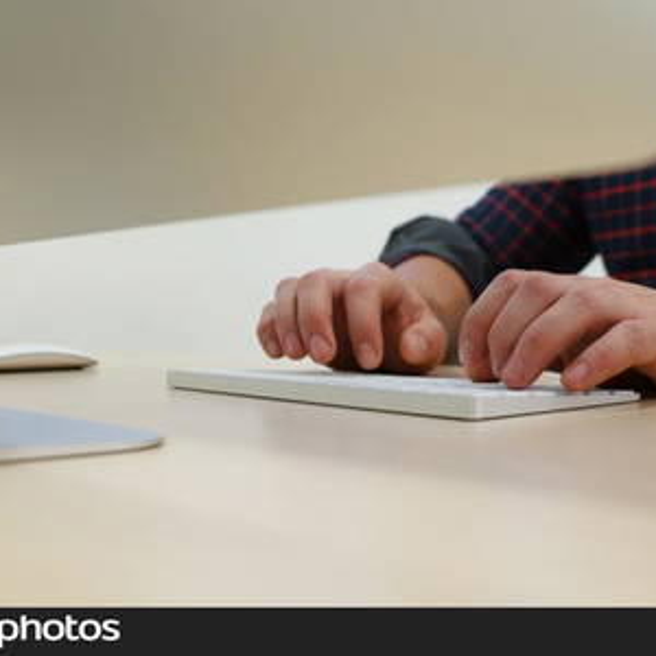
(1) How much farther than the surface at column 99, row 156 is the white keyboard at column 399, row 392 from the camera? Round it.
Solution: 5 inches, approximately.
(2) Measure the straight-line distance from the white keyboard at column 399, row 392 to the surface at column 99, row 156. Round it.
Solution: Looks like 8 inches.
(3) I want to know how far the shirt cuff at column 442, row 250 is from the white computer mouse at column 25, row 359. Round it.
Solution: I get 13 inches.
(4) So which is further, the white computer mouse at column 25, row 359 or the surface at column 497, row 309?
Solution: The white computer mouse at column 25, row 359 lies farther out.
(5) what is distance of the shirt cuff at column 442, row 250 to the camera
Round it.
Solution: It's roughly 51 inches from the lens.
